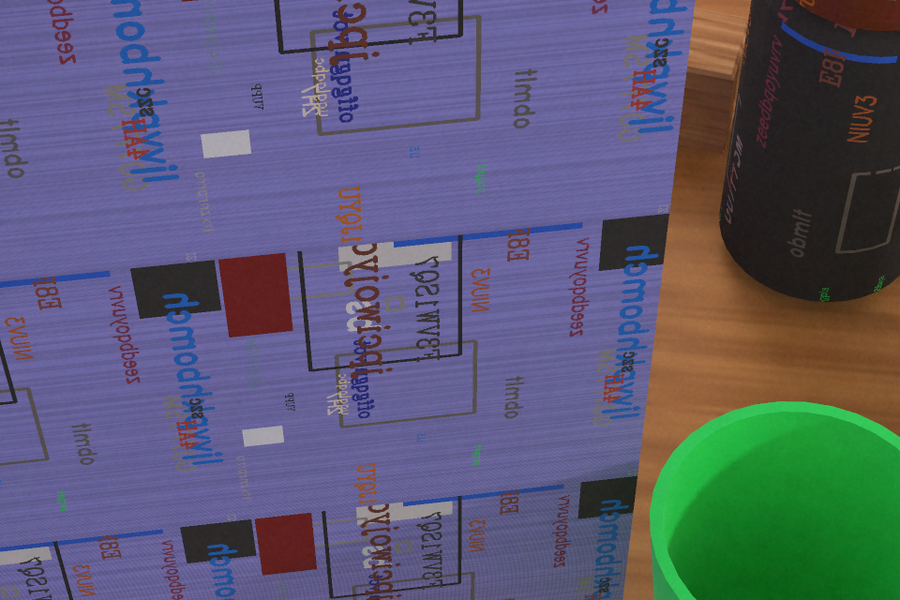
Operator: Which one is closer to the lens, the spot at (x=777, y=457) or the spot at (x=791, y=291), in this image?
Robot: spot at (x=777, y=457)
Operator: The spot at (x=26, y=542): less than 20 centimeters from camera?
Robot: No
Operator: Is the spot at (x=713, y=412) nearer the camera than the spot at (x=712, y=528), or is it the reverse?
Robot: spot at (x=712, y=528)
Operator: Find the distance between the spot at (x=406, y=367) and the camera. Measure in cm.
Robot: 44.7
